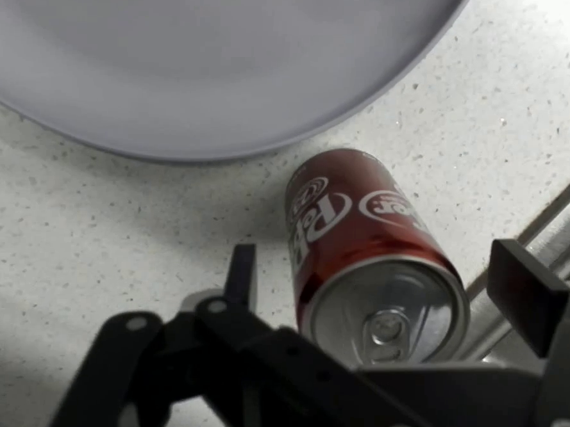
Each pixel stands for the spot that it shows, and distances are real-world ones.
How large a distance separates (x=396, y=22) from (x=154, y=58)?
4.22 inches

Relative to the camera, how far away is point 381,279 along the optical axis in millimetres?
145

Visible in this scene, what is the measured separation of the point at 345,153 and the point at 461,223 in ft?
0.270

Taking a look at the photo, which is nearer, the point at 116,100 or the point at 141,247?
the point at 116,100

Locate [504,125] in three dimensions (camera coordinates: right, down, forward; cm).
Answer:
(10.9, -4.3, 23.0)

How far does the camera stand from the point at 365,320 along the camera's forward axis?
0.151 m

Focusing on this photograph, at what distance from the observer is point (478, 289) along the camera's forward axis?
0.272m

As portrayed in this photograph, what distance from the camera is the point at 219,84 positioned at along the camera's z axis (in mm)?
212

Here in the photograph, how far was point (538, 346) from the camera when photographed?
13.3cm

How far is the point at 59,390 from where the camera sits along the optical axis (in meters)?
0.289

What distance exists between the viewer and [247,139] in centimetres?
21.8

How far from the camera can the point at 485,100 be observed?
8.85 inches

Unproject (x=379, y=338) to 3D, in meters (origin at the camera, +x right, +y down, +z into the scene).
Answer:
(0.031, 0.041, 0.154)

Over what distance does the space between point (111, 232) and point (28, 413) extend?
0.145 meters

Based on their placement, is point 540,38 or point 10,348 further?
point 10,348

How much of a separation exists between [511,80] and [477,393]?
0.180 m
